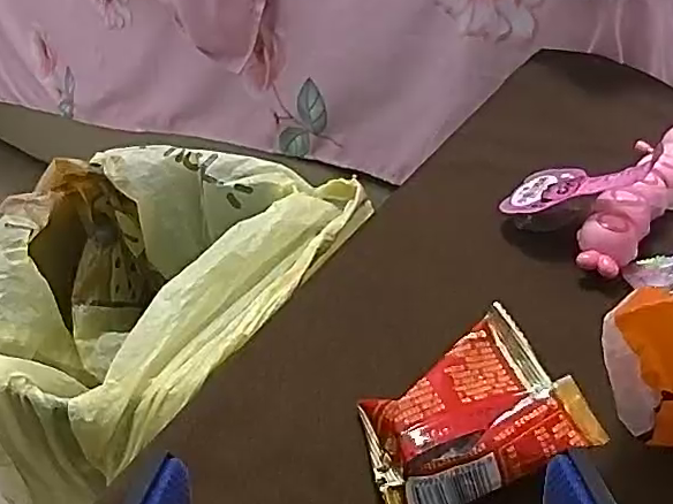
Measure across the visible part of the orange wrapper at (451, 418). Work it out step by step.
True size ≈ 7.7 cm
Opposite edges: (371, 455), (547, 374)
Size in the image = √((547 - 371)² + (455 - 374)²) = 194 px
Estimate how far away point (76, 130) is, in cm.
123.1
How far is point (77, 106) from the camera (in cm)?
116.5
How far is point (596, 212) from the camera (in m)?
0.352
